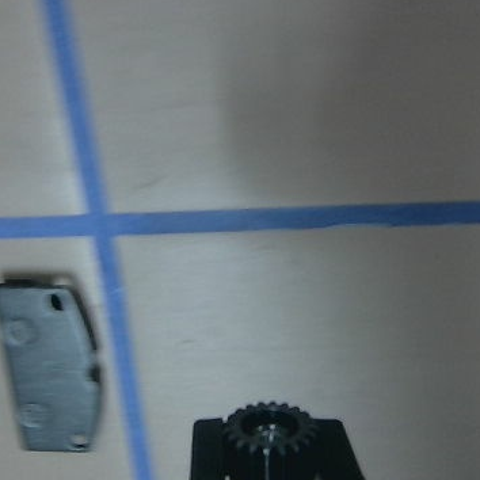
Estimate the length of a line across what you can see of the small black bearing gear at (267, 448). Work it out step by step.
Actual span ~ 2.1 cm
Edge pixels: (225, 448), (313, 448)
Apparent span = 313 - 225 = 88 px
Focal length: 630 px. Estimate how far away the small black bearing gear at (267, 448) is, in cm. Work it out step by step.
Distance from the camera = focal length * actual span / apparent span = 630 * 2.1 / 88 = 15.0 cm
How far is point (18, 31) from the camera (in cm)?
24.2
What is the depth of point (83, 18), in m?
0.238
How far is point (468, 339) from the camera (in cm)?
27.6
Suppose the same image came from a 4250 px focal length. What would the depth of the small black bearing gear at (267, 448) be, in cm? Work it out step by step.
Distance from the camera = focal length * actual span / apparent span = 4250 * 2.1 / 88 = 101.4 cm
